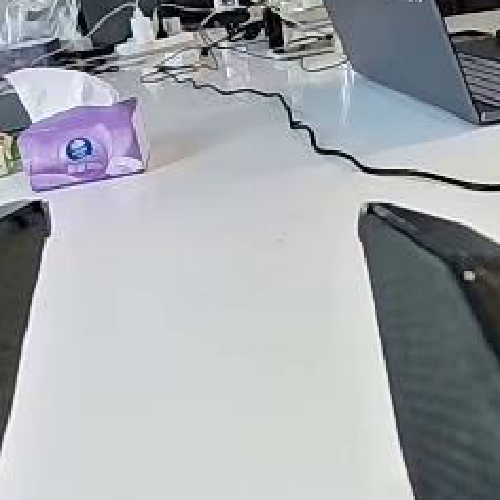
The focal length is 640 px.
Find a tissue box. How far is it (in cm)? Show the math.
Position in the image: (83, 145)
Endpoints: (23, 156), (143, 133)
Size in the image = sqrt((143 - 23)^2 + (156 - 133)^2) = 122 px
Physical size ≈ 12.7 cm
Depth = focal length * physical size / size in the image = 640 * 12.7 / 122 = 66.6 cm
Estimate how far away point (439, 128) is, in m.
0.64
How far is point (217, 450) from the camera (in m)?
0.28
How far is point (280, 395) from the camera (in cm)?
30.8
